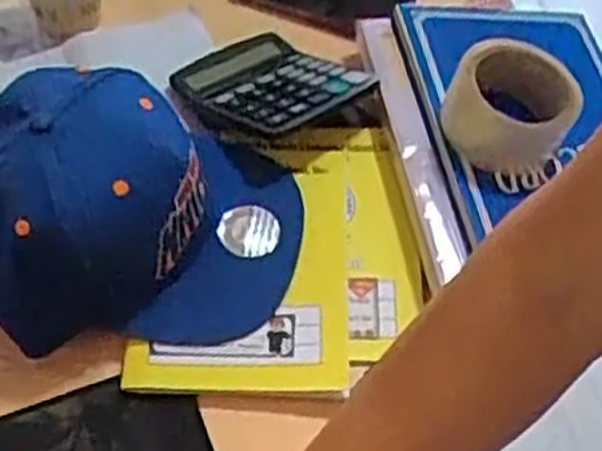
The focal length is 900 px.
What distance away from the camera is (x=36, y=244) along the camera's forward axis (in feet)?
1.852

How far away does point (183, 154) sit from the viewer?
597 millimetres

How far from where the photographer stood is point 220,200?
0.676m

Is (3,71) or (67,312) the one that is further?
(3,71)

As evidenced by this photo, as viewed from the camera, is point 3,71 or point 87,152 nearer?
point 87,152

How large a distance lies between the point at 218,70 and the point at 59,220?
247 millimetres

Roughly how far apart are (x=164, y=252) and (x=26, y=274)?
3.54 inches

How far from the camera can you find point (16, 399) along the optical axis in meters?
0.607

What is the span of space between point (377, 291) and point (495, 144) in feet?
0.471

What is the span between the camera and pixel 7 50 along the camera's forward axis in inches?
31.62

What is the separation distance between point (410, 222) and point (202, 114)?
0.595ft

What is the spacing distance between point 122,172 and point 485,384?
264mm

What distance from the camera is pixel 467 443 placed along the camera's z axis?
47.6cm

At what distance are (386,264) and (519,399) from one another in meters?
0.219

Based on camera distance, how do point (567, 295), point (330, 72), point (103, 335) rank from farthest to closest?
1. point (330, 72)
2. point (103, 335)
3. point (567, 295)

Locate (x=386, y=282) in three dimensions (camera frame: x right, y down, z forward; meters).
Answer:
(0.063, 0.042, 0.663)

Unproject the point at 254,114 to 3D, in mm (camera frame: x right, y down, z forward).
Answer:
(-36, -85, 691)

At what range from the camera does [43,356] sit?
0.607m

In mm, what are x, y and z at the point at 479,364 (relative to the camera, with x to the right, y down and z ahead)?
(88, 69, 444)

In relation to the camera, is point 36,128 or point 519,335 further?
point 36,128

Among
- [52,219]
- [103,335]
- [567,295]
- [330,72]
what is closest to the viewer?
[567,295]

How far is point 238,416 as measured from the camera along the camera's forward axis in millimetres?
611

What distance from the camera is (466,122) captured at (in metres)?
0.688
